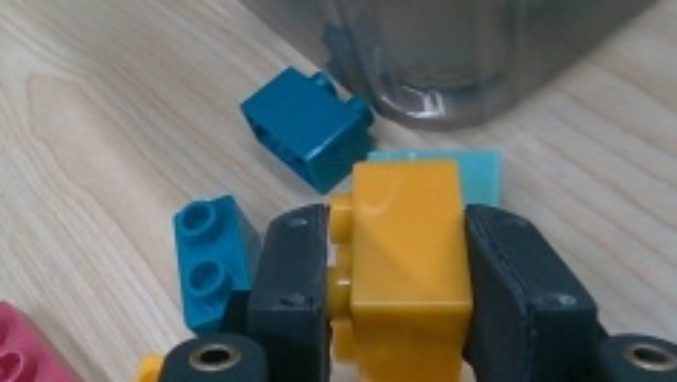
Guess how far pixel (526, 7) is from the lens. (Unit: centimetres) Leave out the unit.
14.0
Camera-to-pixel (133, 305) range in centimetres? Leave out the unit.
16.2
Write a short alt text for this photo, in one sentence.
A dark gripper holds a yellow-orange toy brick above a wooden surface with other colourful bricks nearby.
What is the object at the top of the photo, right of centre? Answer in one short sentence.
It is a see-through, greyish container.
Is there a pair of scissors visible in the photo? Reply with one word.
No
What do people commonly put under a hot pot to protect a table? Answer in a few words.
A trivet or heatproof mat
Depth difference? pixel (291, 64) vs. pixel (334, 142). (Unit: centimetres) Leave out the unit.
4.2
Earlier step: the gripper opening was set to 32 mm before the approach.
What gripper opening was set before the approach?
32 mm
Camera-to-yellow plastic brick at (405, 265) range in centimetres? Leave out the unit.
8.8
